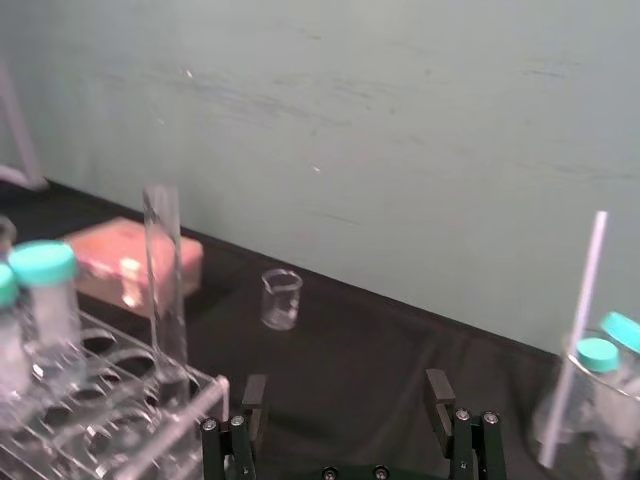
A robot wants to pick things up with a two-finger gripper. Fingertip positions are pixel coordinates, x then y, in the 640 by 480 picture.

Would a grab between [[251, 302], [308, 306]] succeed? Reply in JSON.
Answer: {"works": true}

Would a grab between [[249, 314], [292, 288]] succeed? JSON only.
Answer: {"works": true}

